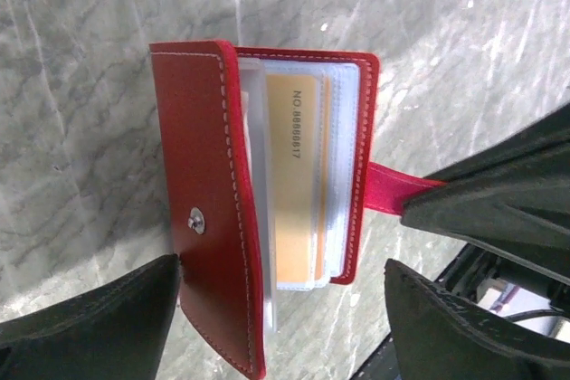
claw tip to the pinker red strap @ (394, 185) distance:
5.6 cm
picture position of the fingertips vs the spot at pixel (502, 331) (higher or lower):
higher
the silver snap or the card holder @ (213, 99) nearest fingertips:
the silver snap
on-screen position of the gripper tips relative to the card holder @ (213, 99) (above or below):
below
